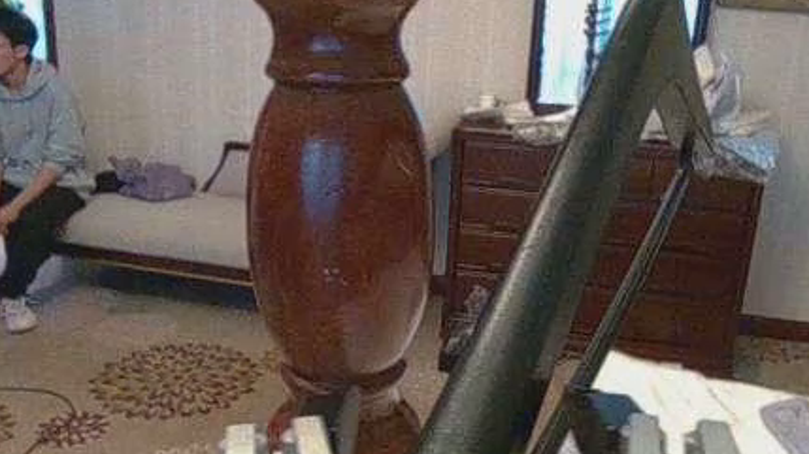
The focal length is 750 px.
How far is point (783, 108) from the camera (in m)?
3.045
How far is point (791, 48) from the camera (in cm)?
298.1
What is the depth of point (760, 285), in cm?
325.0
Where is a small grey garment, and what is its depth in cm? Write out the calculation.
Position in the image: (151, 181)
Opposite edges: (118, 175), (194, 188)
Size in pixels = sqrt((194 - 118)**2 + (188 - 175)**2) = 77 px
Actual size ~ 34.5 cm
Depth = focal length * actual size / size in pixels = 750 * 34.5 / 77 = 336.0 cm
